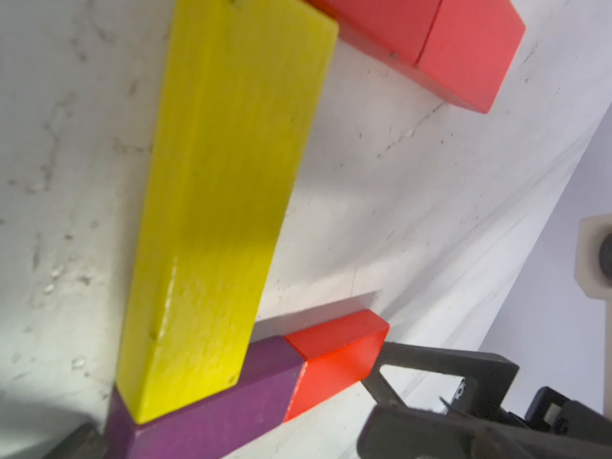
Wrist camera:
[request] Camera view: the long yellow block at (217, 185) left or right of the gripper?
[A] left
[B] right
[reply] [A] left
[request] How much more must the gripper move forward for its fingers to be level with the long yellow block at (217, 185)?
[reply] 0.8 centimetres.
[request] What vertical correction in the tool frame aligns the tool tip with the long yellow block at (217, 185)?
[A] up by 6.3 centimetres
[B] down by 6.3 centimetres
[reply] [A] up by 6.3 centimetres
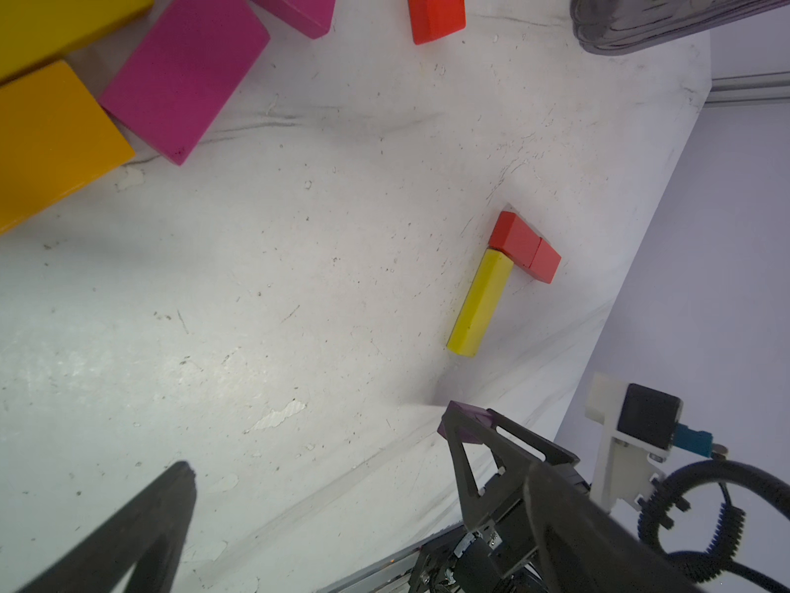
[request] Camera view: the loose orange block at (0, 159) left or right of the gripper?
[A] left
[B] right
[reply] [A] left
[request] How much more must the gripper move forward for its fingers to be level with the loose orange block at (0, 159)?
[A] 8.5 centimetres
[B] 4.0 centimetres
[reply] [B] 4.0 centimetres
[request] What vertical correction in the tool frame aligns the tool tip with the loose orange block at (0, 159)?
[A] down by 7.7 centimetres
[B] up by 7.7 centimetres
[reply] [B] up by 7.7 centimetres
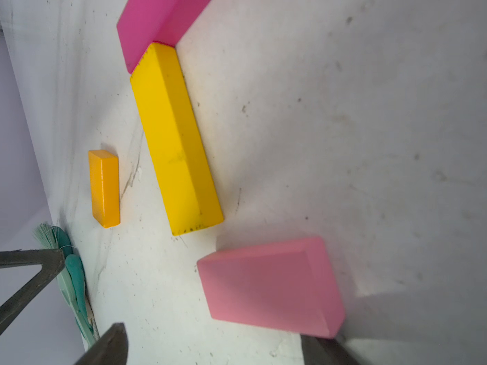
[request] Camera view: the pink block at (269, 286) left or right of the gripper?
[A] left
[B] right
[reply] [B] right
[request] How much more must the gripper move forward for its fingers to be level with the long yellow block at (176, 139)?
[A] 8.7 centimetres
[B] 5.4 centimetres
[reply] [B] 5.4 centimetres
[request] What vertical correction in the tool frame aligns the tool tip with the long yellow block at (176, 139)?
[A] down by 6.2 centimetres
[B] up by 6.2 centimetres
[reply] [B] up by 6.2 centimetres
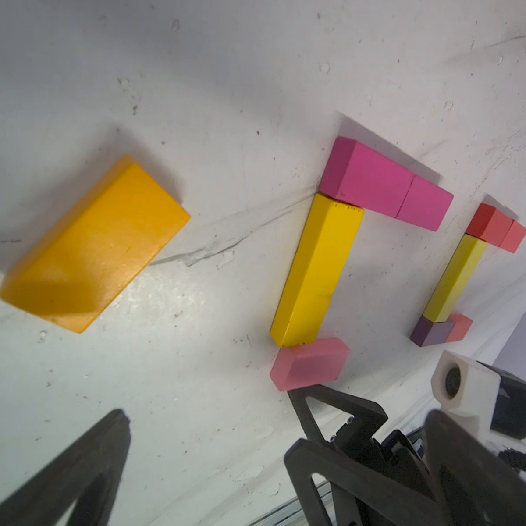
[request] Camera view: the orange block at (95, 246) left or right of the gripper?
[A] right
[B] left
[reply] [B] left
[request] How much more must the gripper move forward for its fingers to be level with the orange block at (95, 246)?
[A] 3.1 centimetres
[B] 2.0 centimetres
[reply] [A] 3.1 centimetres
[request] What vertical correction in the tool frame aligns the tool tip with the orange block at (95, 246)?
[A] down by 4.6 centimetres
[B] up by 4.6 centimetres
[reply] [B] up by 4.6 centimetres
